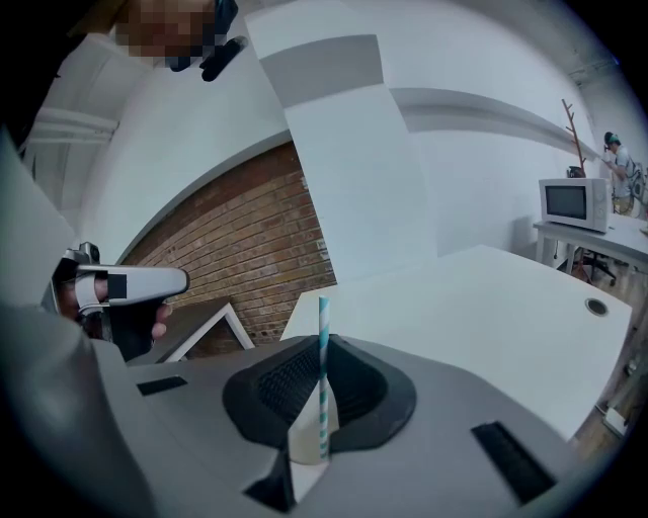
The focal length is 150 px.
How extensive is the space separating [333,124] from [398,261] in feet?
1.766

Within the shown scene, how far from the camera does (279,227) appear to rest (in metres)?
0.727

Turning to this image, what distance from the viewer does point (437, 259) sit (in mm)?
498

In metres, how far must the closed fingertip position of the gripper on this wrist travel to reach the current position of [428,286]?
0.417

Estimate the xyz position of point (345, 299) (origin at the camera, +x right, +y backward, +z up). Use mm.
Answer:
(67, -469, -129)

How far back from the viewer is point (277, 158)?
63.6 cm

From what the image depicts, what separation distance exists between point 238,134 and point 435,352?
954mm

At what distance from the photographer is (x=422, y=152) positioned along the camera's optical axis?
0.567 m

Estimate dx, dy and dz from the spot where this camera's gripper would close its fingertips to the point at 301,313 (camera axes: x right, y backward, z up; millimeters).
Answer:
(-66, -360, -119)

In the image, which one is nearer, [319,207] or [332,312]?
[332,312]

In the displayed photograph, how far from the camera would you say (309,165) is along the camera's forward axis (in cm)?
47.4

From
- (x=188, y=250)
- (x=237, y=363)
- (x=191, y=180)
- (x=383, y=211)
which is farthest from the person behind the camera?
(x=188, y=250)

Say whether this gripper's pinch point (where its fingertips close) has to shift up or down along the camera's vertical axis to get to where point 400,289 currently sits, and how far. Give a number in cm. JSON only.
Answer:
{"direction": "down", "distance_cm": 3.9}

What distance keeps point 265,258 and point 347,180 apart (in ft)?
1.820

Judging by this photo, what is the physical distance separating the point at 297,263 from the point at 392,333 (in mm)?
568

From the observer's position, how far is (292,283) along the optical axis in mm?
801

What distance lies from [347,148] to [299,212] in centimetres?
35.9

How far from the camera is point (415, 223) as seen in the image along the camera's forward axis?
0.486 meters

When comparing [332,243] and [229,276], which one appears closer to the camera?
[332,243]

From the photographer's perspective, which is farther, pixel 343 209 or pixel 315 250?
pixel 315 250

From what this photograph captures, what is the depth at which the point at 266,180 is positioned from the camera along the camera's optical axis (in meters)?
0.670

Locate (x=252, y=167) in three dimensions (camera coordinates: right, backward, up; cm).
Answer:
(-35.6, -65.2, 45.5)

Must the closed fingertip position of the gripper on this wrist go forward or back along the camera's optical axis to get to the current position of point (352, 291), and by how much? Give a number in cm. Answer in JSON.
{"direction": "forward", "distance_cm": 39.2}

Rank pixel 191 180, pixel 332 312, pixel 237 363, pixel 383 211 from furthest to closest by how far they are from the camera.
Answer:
pixel 191 180 → pixel 383 211 → pixel 332 312 → pixel 237 363

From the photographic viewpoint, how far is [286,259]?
769 millimetres

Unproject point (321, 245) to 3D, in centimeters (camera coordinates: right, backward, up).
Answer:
(-1.4, -73.4, 6.6)

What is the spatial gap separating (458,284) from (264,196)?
838 mm
